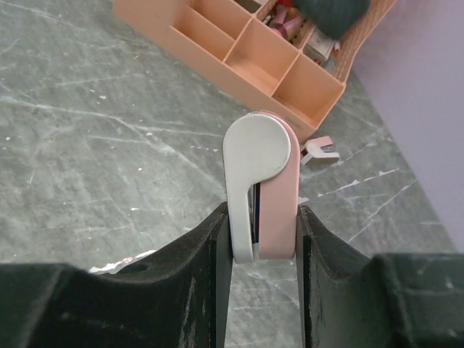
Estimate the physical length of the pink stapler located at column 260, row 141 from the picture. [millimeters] 61 millimetres
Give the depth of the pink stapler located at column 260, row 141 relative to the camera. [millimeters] 122 millimetres
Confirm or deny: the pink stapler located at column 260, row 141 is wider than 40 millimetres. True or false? false
